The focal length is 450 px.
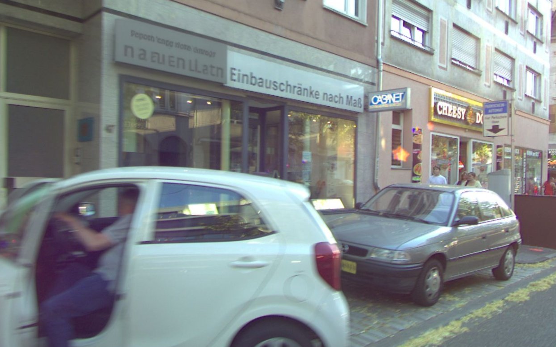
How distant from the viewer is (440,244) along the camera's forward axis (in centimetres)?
559

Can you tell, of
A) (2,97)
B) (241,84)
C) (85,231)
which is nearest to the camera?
(85,231)

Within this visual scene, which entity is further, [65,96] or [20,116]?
[65,96]

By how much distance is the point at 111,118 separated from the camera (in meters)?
6.63

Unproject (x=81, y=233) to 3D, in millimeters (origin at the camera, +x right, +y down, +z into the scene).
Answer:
(-1626, 476, 3515)

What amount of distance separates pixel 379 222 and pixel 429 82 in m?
9.82

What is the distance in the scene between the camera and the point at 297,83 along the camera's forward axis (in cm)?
964

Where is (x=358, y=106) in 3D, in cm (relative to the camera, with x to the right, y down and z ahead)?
(197, -159, 1140)

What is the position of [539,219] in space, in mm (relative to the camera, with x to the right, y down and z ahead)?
(5830, 1003, 10850)

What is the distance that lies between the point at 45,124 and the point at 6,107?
0.64 m

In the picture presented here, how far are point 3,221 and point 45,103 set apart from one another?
470 cm

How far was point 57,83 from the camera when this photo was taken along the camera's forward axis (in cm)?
709

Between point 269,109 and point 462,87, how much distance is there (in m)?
9.11

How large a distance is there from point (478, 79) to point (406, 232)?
14.0m

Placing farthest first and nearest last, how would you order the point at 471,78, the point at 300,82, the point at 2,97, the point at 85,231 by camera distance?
1. the point at 471,78
2. the point at 300,82
3. the point at 2,97
4. the point at 85,231

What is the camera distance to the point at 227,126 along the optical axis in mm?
8587

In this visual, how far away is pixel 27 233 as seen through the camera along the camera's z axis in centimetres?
285

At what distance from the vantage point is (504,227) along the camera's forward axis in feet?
22.8

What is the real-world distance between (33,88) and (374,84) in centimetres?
850

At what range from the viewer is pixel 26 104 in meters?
6.69

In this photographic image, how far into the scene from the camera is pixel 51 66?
275 inches

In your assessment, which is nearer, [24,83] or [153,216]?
[153,216]

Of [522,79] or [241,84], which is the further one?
[522,79]
